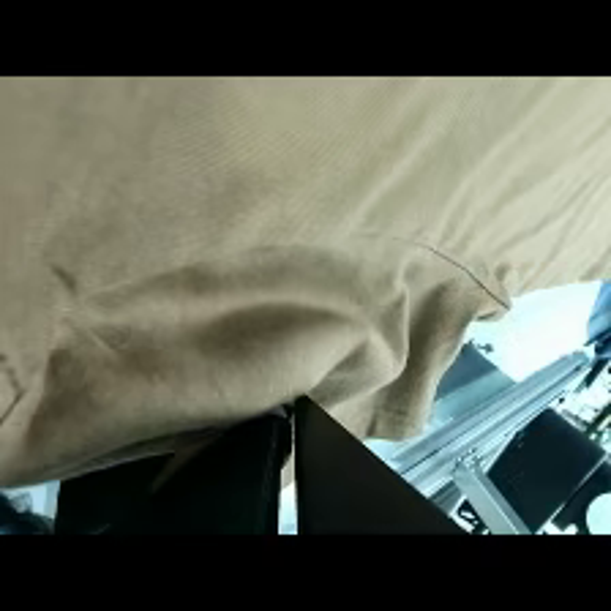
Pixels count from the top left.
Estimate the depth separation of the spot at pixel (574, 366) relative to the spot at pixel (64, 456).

0.628 m

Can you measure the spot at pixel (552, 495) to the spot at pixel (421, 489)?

0.200 m

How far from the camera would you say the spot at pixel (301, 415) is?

0.158 m

